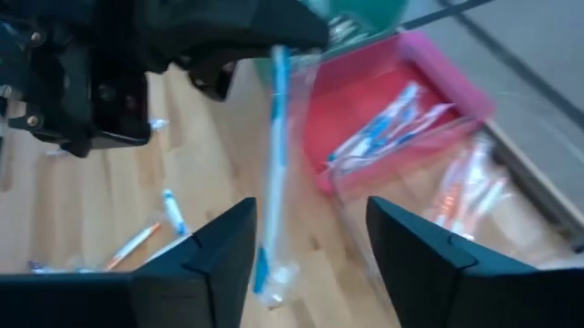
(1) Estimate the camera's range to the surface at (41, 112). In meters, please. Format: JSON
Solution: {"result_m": 0.127}
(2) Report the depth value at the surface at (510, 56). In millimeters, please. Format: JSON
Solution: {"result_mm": 1606}
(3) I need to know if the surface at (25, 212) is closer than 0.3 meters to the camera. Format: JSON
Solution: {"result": false}
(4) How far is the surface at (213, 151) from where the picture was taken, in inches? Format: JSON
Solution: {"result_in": 18.7}
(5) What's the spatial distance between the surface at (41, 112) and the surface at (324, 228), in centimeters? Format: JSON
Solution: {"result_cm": 32.7}
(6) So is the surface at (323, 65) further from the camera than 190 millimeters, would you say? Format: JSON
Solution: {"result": true}
